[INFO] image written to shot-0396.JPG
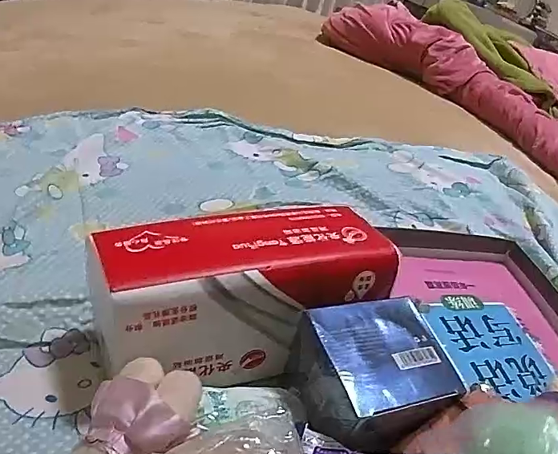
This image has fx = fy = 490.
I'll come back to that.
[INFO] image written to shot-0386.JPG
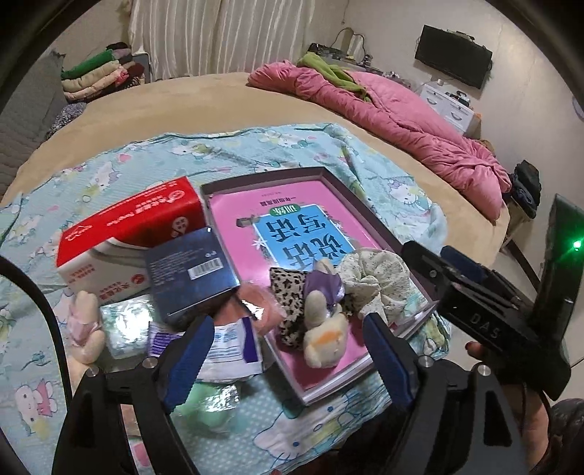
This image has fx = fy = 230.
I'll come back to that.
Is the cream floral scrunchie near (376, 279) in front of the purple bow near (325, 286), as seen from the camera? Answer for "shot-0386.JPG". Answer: no
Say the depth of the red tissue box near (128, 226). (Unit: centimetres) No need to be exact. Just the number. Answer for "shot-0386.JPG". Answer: 17
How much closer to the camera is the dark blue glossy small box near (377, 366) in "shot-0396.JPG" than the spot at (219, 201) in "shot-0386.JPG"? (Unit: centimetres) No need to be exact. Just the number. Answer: 6
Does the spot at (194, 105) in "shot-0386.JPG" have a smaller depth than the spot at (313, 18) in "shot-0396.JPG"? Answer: yes
